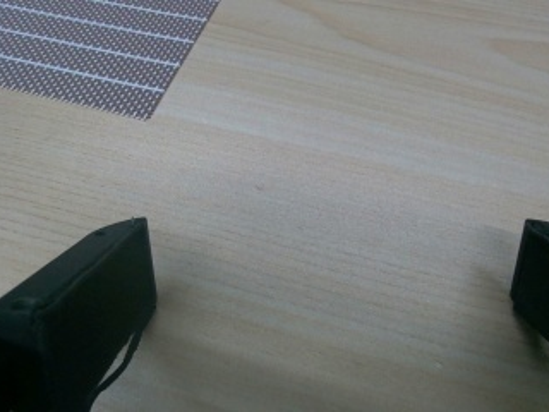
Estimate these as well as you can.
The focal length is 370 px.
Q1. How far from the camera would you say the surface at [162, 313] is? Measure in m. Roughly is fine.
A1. 0.10 m.

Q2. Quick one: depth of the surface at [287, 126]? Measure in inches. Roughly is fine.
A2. 5 in.

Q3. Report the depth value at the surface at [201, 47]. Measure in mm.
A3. 141 mm.

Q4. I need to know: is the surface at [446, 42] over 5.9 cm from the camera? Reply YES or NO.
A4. YES.

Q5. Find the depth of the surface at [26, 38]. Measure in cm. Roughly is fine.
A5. 15 cm.

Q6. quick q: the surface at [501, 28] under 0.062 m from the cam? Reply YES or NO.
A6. NO.

